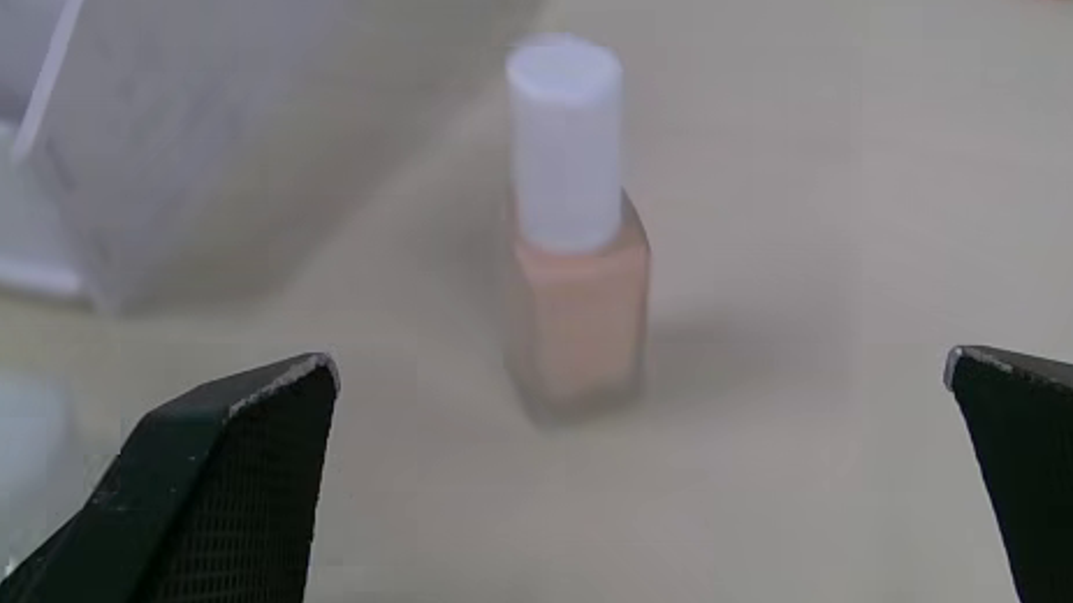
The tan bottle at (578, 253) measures three centimetres across.
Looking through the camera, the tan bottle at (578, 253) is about twenty-one centimetres away.
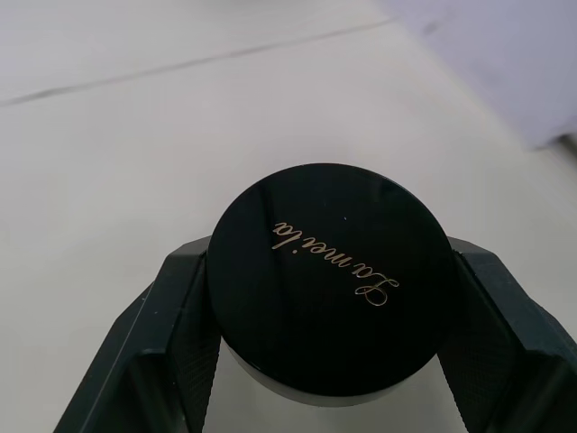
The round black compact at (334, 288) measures five centimetres across.
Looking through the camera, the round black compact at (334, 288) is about seven centimetres away.
